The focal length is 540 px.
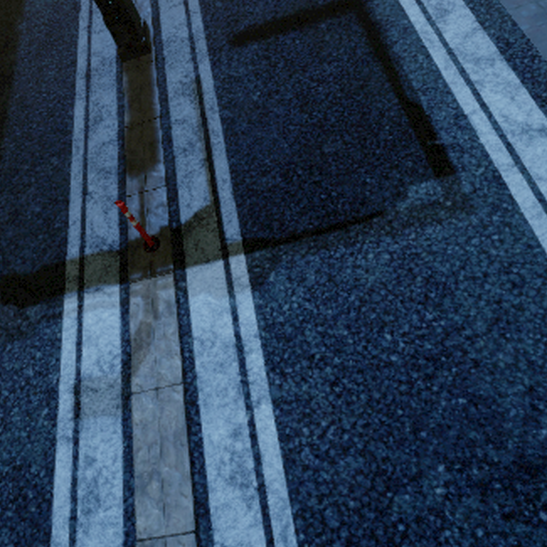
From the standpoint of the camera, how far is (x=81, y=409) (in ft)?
18.6

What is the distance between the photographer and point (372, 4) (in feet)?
24.4

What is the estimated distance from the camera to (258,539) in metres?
4.95

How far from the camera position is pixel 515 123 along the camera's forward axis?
20.2 ft

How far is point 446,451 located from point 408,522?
629mm

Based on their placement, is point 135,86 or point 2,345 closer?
point 2,345

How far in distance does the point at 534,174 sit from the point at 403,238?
149cm

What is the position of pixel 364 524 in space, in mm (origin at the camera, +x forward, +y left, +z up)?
(4875, -664, -1928)

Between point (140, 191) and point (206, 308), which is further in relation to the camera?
point (140, 191)

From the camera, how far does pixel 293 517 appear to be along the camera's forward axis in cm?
497

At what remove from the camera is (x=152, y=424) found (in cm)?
547

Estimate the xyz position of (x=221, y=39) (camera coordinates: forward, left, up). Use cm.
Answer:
(775, 80, 359)

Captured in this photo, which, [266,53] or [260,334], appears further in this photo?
[266,53]

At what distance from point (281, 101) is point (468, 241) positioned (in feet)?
9.56

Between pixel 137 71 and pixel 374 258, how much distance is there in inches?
186

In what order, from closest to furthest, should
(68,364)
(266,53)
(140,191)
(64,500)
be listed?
(64,500) → (68,364) → (140,191) → (266,53)

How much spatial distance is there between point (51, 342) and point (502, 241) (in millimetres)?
4880

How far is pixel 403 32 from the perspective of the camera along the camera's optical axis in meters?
7.08

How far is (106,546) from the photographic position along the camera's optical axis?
16.8 ft

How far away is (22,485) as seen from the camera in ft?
17.9

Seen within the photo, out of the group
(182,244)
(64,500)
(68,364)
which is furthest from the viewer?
(182,244)

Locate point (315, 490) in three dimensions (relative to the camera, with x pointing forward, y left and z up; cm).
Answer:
(503, -30, -176)

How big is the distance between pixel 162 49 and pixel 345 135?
11.6ft
